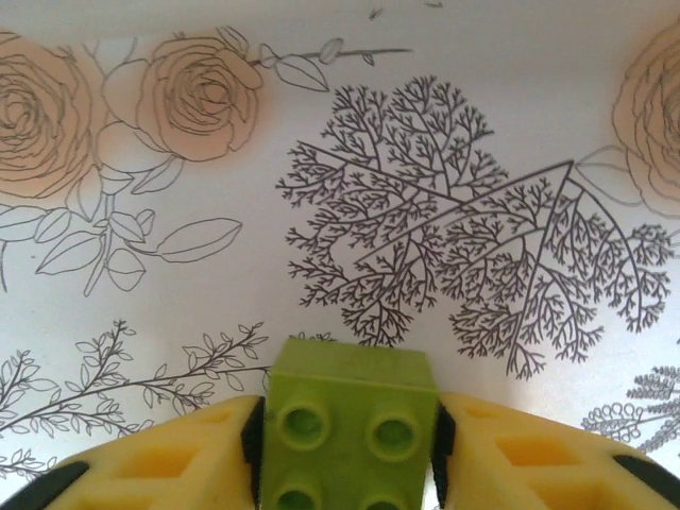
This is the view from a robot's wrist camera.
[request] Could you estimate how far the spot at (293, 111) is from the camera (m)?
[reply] 0.088 m
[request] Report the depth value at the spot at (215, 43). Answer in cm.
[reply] 8.7 cm
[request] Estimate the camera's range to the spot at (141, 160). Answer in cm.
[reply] 9.1 cm
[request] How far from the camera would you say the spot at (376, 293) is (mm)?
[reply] 92 mm
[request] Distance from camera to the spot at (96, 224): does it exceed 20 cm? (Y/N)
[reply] N
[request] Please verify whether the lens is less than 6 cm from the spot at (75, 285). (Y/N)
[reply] N
